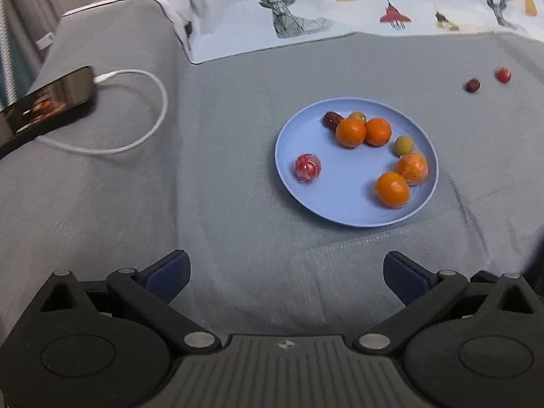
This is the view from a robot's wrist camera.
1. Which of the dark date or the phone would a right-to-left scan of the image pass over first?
the dark date
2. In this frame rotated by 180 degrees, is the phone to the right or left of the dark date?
right
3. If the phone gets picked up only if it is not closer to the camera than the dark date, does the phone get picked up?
no
